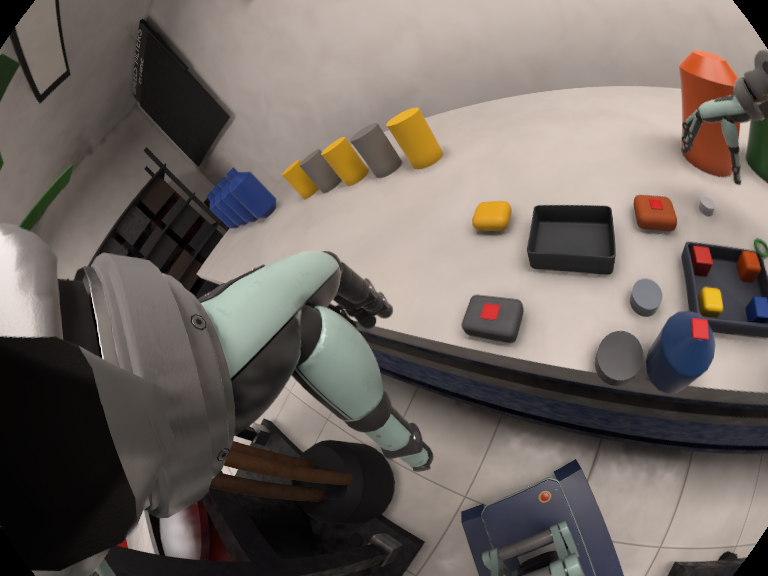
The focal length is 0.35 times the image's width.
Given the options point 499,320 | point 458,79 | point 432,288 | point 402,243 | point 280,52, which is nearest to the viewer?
point 499,320

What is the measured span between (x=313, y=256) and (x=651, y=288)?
17.18 inches

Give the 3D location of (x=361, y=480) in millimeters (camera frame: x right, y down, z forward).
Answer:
(-97, 834, 974)

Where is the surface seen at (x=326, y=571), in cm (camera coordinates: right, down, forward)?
(-19.1, 94.1, 53.6)

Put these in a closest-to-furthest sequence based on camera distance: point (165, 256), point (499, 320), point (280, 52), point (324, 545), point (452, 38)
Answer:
point (499, 320), point (324, 545), point (452, 38), point (280, 52), point (165, 256)

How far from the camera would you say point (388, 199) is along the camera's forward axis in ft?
2.72

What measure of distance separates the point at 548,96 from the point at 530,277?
88.2 centimetres

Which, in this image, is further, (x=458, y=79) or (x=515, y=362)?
(x=458, y=79)

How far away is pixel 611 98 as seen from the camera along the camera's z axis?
539mm

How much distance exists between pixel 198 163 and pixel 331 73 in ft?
11.27

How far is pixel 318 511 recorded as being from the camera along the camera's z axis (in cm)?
90.6

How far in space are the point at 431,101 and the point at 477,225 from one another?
5.345 ft

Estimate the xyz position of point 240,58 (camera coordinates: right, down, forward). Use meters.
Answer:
(-1.372, -2.195, 1.688)

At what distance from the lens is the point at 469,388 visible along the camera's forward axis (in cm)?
95.8

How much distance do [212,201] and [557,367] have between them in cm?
234.2

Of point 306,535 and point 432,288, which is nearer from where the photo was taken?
point 432,288

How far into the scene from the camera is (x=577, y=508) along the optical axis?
58.2cm

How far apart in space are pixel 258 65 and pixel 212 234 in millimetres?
2592

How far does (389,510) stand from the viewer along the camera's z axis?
3.483 feet

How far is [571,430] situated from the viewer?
83.5 centimetres

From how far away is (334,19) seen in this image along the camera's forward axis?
121.3 cm

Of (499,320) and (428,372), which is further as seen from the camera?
(428,372)

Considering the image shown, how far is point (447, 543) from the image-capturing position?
826 mm
